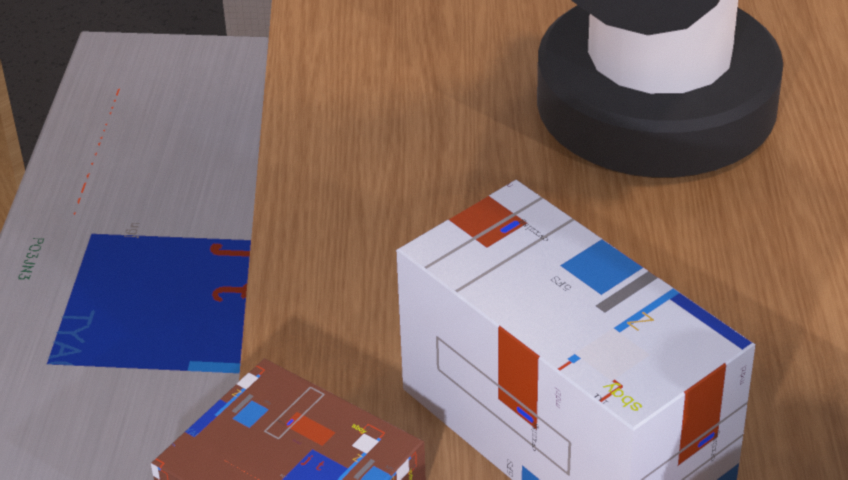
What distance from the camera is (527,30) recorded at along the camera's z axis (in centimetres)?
96.9

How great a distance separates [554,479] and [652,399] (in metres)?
0.070

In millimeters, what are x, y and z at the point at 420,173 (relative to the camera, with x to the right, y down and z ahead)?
(-2, -32, 881)

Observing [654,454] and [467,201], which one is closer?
[654,454]

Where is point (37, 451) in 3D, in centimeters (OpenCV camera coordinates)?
(-16.1, 8.8, 75.2)

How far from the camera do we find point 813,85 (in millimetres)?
926

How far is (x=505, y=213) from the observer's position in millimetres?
732

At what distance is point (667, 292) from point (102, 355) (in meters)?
0.257

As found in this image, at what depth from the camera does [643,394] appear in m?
0.655

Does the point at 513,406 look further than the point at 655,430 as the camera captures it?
Yes

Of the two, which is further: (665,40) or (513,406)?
(665,40)

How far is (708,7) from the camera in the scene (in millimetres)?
801

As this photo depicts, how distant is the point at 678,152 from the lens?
0.858m

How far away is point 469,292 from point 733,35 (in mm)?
254

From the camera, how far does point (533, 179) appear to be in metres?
0.875

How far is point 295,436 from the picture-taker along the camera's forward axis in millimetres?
716

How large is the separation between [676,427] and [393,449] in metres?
0.115
